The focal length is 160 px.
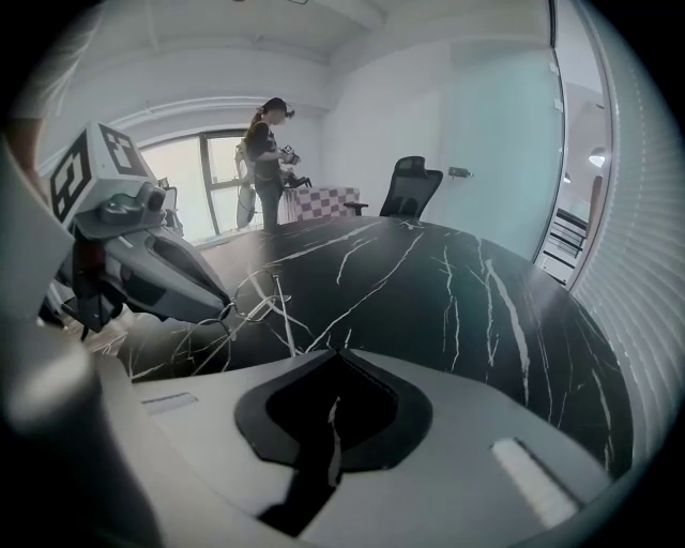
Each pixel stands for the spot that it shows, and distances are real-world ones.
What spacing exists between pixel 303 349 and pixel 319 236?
0.956 ft

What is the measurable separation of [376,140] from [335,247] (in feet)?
7.094

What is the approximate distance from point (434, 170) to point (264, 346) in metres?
1.526

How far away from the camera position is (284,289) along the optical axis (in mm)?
198

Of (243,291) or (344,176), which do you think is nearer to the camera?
(243,291)

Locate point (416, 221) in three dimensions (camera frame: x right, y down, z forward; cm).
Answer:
(26.5, -18.1, 53.7)

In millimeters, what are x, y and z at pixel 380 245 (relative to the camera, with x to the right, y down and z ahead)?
(77, -53, 325)

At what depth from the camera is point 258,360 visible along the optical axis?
0.115m

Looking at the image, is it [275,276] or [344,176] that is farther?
[344,176]

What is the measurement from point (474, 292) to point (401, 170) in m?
1.509

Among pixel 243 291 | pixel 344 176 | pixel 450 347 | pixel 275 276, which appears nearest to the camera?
pixel 450 347

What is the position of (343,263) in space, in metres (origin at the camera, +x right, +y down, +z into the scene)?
(0.000, -0.012, 0.255)

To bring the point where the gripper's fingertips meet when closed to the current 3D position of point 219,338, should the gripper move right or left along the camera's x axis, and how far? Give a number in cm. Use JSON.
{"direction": "left", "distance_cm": 11.3}

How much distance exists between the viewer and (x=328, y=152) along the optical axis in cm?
247.3

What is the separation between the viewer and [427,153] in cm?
129.6

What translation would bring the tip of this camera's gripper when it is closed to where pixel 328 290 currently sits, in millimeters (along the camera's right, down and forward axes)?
(-12, -29, 90)

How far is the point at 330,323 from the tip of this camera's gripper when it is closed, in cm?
4.5

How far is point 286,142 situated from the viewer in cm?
225.9

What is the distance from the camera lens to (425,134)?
122.2 centimetres

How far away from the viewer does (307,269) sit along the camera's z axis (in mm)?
240

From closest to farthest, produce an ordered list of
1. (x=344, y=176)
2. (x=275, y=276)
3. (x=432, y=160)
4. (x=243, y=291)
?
1. (x=243, y=291)
2. (x=275, y=276)
3. (x=432, y=160)
4. (x=344, y=176)

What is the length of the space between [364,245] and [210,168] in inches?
126.19

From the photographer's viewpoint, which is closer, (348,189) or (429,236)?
(429,236)

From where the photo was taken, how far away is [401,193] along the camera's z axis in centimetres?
134.8

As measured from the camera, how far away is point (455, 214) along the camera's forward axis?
1304mm

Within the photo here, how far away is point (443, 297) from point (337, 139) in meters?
2.970

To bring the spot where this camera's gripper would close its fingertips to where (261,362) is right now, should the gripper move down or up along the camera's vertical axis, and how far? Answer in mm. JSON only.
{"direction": "down", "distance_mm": 22}
